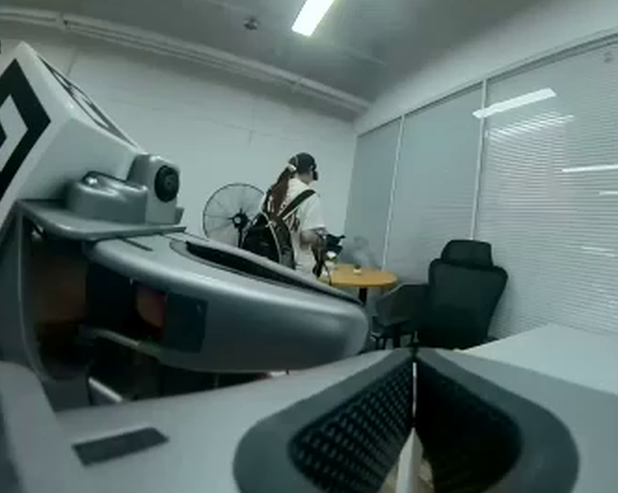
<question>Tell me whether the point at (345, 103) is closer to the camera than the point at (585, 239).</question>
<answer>no</answer>
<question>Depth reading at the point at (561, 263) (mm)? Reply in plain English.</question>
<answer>1018 millimetres from the camera.</answer>
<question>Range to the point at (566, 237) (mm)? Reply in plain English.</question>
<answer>Its depth is about 987 millimetres.</answer>
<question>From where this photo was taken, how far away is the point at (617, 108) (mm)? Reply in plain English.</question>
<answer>Maybe 673 millimetres.</answer>
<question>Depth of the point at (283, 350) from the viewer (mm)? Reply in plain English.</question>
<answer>Roughly 102 millimetres from the viewpoint.</answer>
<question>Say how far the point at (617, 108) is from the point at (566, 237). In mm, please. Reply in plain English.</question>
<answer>Looks like 718 millimetres.</answer>
